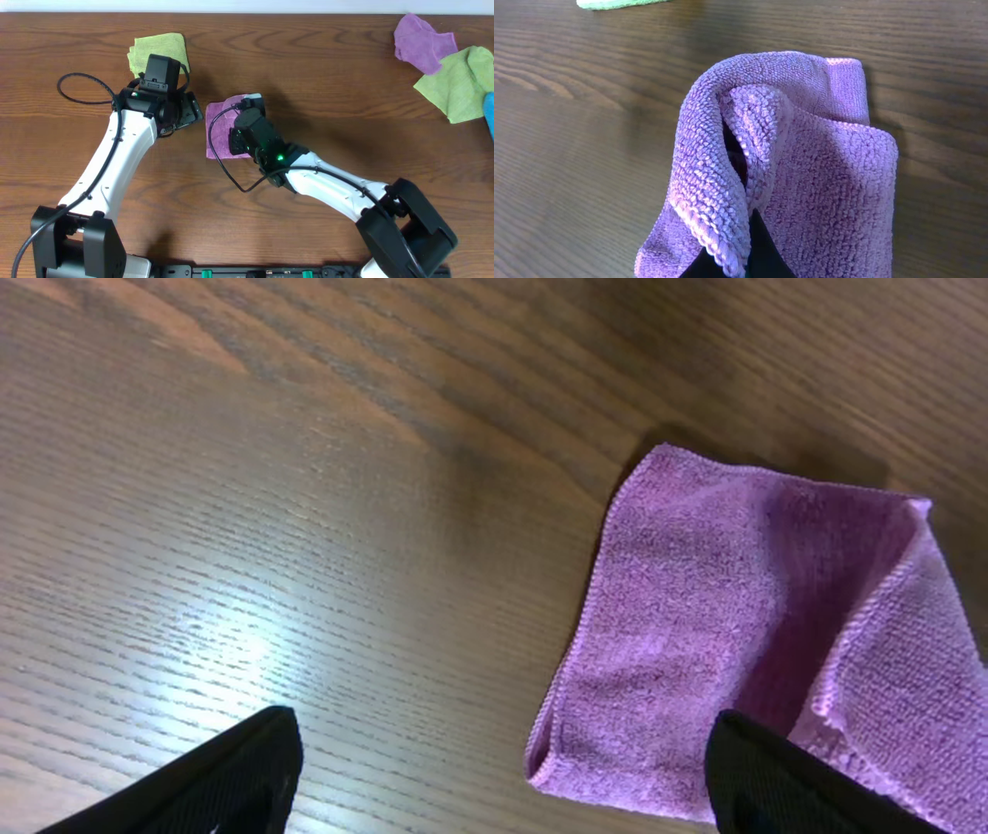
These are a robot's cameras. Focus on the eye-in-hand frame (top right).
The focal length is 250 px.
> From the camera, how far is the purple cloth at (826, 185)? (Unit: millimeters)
145 millimeters
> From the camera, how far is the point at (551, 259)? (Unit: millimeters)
210 millimeters
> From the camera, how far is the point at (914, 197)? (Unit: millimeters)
154 millimeters
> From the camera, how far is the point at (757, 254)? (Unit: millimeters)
61 millimeters
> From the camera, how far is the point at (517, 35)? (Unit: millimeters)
338 millimeters
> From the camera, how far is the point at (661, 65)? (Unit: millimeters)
249 millimeters
